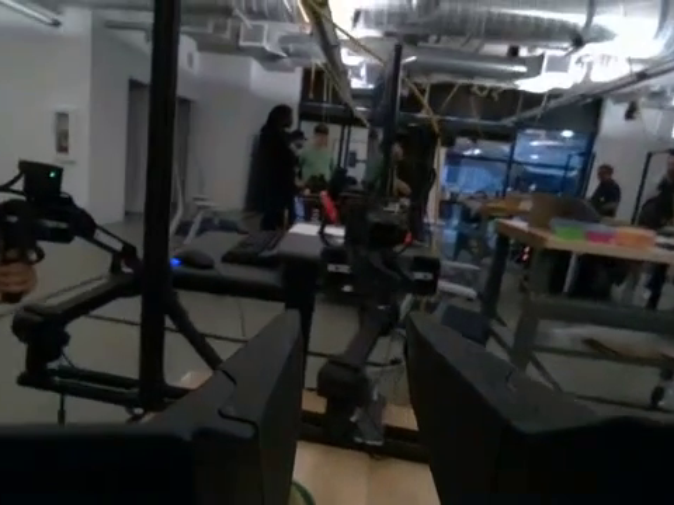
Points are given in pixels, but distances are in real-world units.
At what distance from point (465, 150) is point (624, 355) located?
2.85m

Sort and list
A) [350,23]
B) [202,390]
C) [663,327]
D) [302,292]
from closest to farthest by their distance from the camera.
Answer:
[202,390], [302,292], [663,327], [350,23]

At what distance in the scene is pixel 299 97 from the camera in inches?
183.20

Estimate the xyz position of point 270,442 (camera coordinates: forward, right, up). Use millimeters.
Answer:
(67, -10, -28)

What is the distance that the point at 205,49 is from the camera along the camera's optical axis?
445.4cm

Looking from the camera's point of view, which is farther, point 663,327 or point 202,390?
point 663,327

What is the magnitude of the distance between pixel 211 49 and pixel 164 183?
4307 mm

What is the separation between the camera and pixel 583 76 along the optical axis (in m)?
4.20

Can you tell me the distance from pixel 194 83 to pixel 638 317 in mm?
4206

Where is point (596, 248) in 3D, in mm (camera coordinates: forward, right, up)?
(1983, 1085, 15)

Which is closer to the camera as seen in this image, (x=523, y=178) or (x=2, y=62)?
(x=2, y=62)

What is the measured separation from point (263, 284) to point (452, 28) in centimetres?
330.9

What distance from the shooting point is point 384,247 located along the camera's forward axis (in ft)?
2.28

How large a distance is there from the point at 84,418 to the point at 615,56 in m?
4.56

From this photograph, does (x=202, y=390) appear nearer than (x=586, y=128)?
Yes

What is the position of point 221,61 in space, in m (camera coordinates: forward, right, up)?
(4.499, -1.172, 1.927)

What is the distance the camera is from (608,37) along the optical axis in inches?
139.43

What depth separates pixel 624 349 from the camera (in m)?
2.48

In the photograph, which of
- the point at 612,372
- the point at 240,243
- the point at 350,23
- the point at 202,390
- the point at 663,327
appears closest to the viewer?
the point at 202,390

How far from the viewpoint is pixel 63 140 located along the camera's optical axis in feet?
13.26

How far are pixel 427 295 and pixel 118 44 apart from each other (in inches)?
186.23

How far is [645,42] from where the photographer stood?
11.710 feet

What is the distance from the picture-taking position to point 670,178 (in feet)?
10.18
